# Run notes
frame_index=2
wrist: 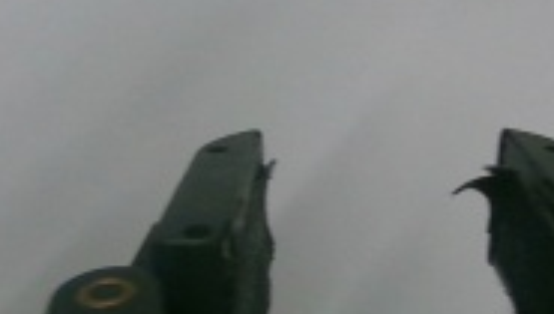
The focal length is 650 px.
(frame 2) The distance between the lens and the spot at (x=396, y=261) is 6.3 inches.
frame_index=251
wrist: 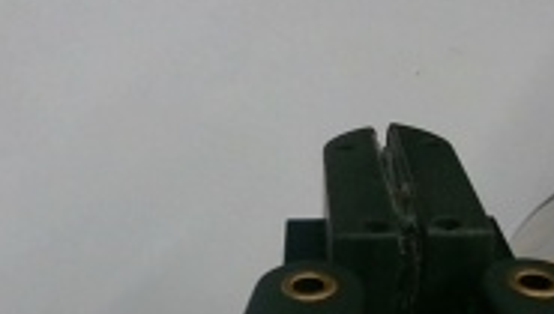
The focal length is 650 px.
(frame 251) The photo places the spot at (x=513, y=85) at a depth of 14.4 inches.
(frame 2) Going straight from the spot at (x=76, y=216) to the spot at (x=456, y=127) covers 3.9 inches.
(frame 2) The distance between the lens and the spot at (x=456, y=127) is 6.8 inches.
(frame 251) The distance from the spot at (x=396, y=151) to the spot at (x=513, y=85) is 11.1 inches.
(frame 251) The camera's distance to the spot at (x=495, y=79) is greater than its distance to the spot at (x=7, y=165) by 5.3 inches.
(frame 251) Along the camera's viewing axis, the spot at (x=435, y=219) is 3.3 inches out.
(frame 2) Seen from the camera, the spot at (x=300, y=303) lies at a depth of 6.1 inches.
